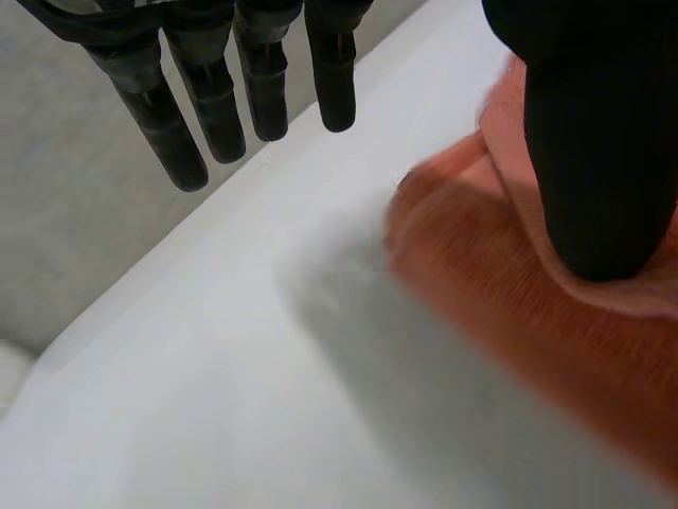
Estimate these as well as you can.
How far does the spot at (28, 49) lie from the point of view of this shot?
Approximately 18.2 inches.

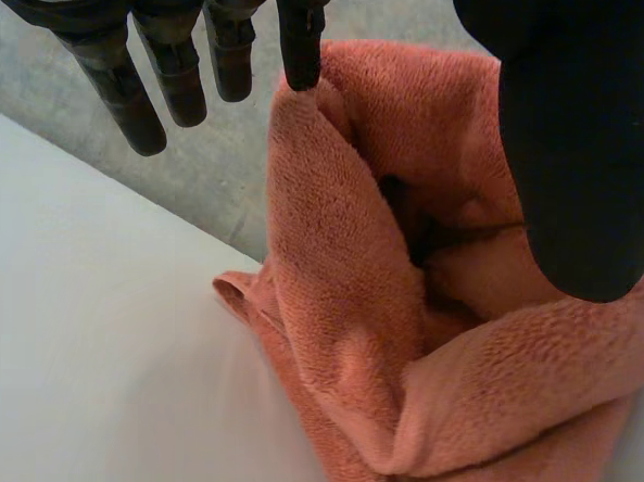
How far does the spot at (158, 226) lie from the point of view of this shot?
Approximately 15.2 inches.

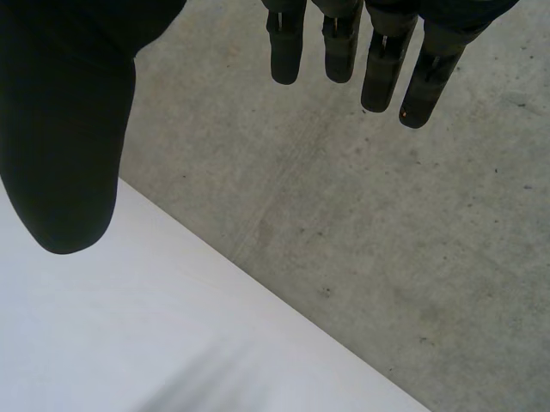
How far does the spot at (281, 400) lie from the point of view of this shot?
Approximately 17.2 inches.

